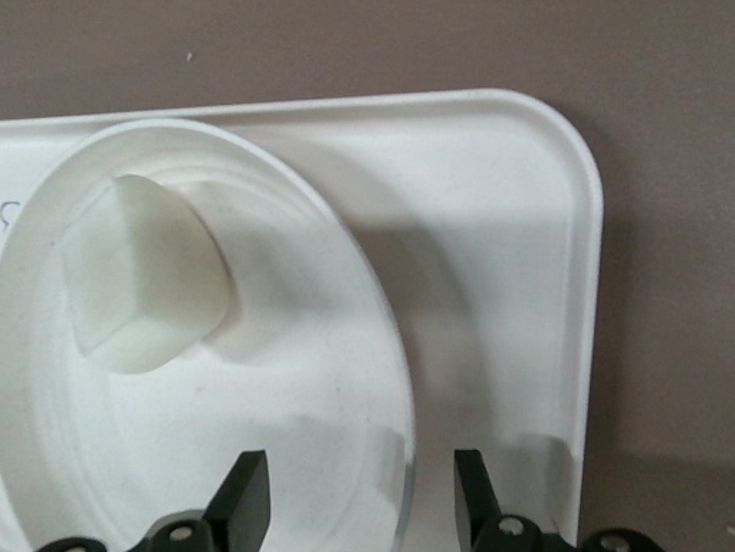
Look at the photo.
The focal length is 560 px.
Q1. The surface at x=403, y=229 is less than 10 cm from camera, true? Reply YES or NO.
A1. NO

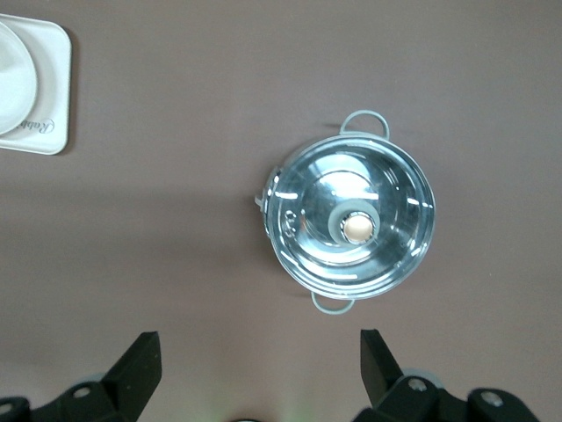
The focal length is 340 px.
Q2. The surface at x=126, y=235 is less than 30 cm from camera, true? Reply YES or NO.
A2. NO

